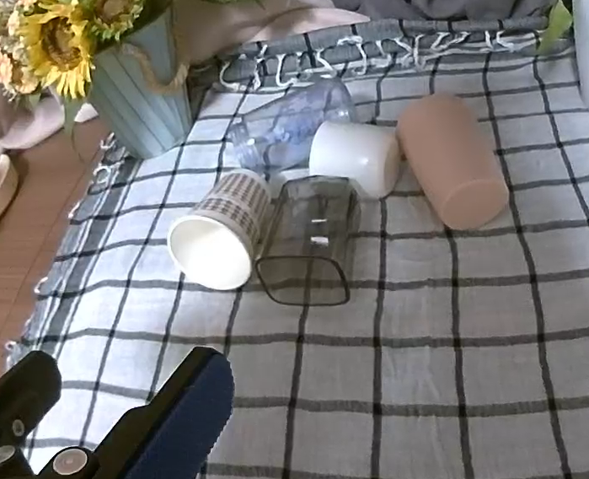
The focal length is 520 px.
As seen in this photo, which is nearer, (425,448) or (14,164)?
(425,448)

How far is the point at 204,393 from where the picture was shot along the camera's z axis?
0.105 m

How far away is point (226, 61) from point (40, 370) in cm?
59.6

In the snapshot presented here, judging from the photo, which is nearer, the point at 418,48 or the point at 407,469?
the point at 407,469

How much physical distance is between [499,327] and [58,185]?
607 millimetres

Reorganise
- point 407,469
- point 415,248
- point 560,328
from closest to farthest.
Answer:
point 407,469
point 560,328
point 415,248

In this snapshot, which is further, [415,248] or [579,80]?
[579,80]

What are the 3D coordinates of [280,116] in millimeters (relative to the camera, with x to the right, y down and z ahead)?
(-17, -120, 508)

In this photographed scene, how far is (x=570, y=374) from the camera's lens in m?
0.304

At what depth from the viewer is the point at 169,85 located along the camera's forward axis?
23.02 inches

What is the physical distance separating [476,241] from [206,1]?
459 millimetres

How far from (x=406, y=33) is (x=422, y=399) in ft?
1.566

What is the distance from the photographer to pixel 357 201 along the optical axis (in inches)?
17.11

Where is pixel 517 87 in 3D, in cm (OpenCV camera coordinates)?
(25.0, -17.5, 53.6)

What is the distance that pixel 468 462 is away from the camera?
0.290 metres

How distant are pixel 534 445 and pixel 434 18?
0.526m

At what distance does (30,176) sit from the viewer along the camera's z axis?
0.732m

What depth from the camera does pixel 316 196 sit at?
41.8cm

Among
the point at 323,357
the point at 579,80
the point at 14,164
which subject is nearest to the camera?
the point at 323,357

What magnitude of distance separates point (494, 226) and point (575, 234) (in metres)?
0.069

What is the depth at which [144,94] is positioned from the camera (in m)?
0.574

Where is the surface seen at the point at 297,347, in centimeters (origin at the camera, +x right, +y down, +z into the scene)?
(0.0, 8.2, 39.1)

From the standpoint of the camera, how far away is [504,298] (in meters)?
0.362
